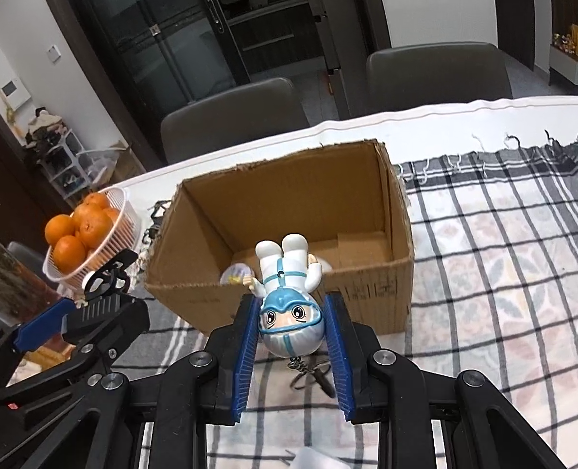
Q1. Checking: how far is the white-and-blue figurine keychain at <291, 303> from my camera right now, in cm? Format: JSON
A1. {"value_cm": 10.9}

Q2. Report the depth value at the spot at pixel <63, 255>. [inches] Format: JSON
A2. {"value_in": 16.6}

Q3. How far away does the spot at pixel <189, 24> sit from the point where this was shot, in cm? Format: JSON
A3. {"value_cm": 116.5}

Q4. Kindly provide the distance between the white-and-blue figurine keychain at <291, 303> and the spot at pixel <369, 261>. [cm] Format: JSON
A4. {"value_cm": 26.9}

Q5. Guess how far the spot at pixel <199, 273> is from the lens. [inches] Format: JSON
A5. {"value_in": 13.7}

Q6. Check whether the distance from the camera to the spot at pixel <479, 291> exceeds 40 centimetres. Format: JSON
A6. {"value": false}

